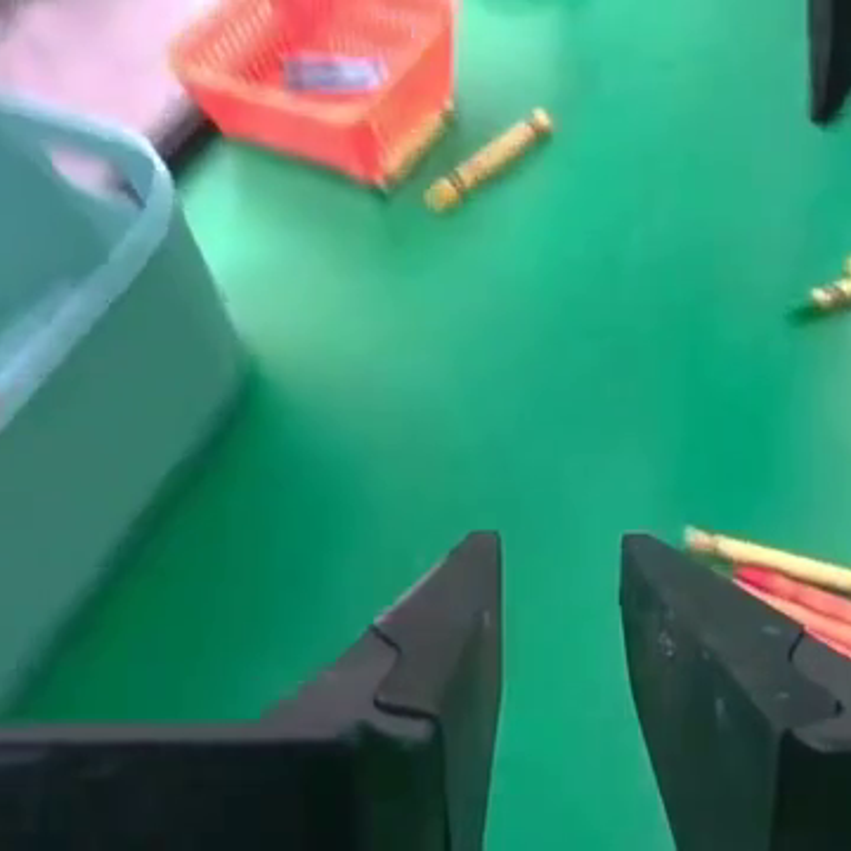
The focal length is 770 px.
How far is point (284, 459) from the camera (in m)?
0.370
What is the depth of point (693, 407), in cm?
34.9
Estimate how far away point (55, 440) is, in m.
0.284
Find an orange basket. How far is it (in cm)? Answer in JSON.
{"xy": [369, 131], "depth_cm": 41.9}
